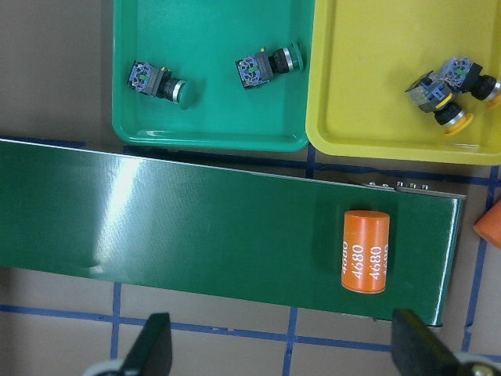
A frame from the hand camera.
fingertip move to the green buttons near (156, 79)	12.8 centimeters left, 15.7 centimeters up, 30.0 centimeters forward
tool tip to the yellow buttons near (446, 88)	38.5 centimeters
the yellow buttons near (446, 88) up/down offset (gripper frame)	14.4 centimeters up
